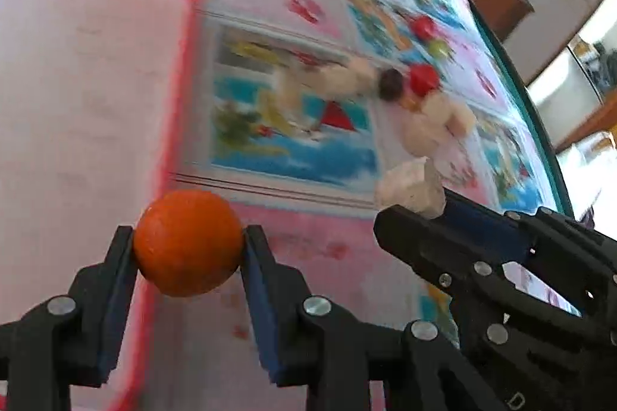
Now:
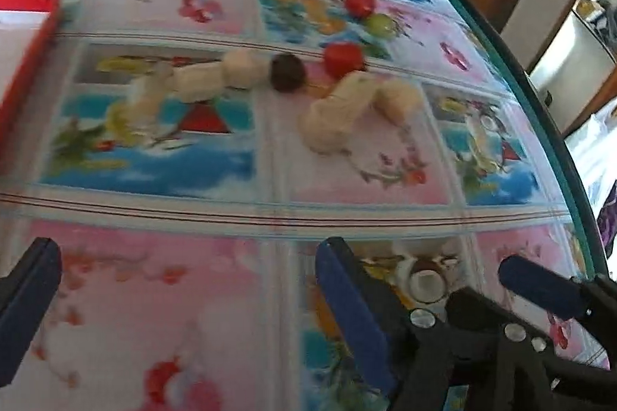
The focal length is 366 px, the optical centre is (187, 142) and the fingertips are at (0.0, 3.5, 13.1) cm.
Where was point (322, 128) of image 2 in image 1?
[425, 138]
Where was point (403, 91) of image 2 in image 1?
[463, 112]
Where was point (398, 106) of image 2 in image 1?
[463, 125]
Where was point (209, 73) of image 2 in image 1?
[348, 78]
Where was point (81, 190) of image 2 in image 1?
[253, 173]
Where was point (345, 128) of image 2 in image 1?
[440, 140]
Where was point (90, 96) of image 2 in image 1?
[236, 79]
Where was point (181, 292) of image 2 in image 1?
[346, 266]
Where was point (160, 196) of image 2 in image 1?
[317, 182]
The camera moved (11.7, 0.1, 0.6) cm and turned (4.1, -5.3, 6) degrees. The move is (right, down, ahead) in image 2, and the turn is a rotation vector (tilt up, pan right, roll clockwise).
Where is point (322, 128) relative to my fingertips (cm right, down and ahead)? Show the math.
Match in image 1: (425, 138)
Lens distortion: too large to triangulate
Depth by eye ≈ 20.5 cm
Right of the camera ≈ 8.0 cm
Down from the camera ≈ -0.8 cm
Offset = (right, down, depth) - fingertips = (8.0, -0.8, 20.5) - (0.0, 3.5, 13.1) = (8.0, -4.3, 7.4) cm
Between the fingers? no
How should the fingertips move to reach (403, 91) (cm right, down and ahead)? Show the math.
Match in image 1: (463, 112)
Lens distortion: too large to triangulate
Depth by eye ≈ 23.0 cm
Right of the camera ≈ 15.6 cm
Down from the camera ≈ -3.7 cm
Offset = (right, down, depth) - fingertips = (15.6, -3.7, 23.0) - (0.0, 3.5, 13.1) = (15.6, -7.2, 9.9) cm
Between the fingers? no
